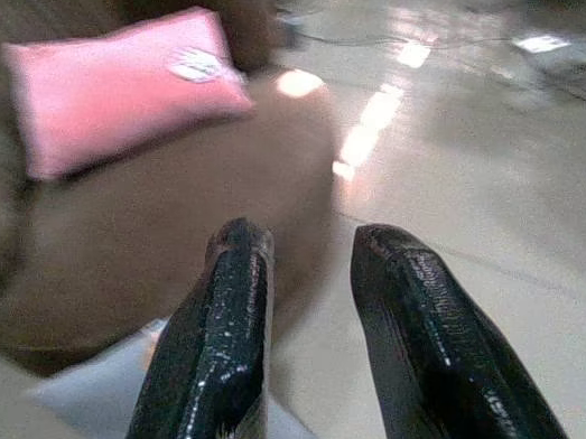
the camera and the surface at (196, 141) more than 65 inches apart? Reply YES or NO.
NO
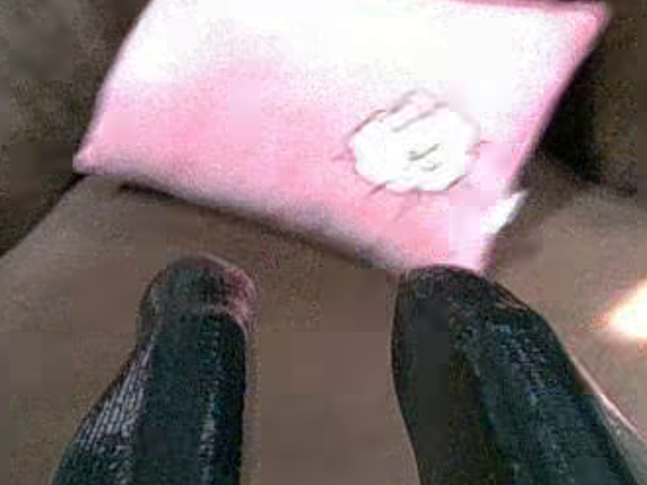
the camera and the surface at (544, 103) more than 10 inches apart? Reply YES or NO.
YES
